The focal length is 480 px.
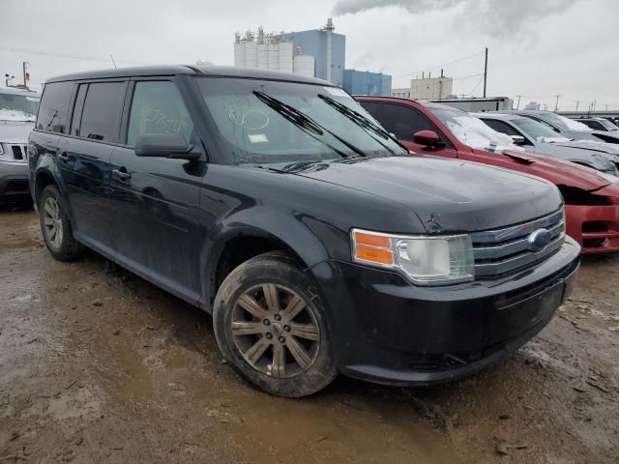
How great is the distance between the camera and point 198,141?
9.22ft

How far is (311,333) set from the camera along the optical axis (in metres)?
2.30

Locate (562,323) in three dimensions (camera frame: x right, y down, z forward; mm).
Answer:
(1916, 693, 3604)

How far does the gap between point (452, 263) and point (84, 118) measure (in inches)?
133

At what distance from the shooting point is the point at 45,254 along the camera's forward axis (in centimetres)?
511

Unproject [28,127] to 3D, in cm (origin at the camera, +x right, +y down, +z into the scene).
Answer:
(-457, -171, 774)

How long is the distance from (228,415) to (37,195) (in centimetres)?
373

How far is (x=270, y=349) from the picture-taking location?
2531 mm

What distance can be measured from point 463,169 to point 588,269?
299 centimetres

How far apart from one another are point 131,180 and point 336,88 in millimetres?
1783

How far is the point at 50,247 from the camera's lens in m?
4.84

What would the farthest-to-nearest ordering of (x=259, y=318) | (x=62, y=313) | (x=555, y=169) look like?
(x=555, y=169) → (x=62, y=313) → (x=259, y=318)

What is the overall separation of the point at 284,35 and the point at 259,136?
41.4 m

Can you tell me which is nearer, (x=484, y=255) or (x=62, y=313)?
(x=484, y=255)

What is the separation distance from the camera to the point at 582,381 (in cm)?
279

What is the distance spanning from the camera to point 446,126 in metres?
5.71

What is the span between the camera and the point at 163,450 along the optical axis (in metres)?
2.12

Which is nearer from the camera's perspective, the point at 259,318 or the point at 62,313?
the point at 259,318

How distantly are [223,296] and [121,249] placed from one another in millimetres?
1370

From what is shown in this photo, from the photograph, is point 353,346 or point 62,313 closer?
point 353,346

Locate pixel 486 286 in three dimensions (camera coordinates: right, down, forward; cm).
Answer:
(77, 24, 207)

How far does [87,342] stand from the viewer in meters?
3.13

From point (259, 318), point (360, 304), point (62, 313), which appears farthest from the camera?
point (62, 313)
